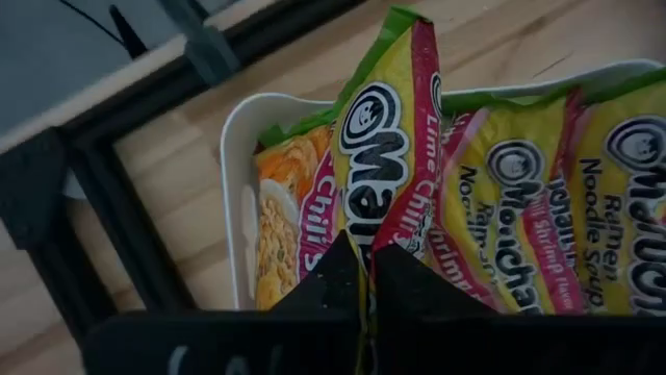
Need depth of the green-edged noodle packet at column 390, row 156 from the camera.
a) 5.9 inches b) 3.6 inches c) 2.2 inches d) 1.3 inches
b
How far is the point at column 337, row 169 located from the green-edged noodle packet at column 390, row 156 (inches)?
0.7 inches
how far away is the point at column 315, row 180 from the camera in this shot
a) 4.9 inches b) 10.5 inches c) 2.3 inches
a
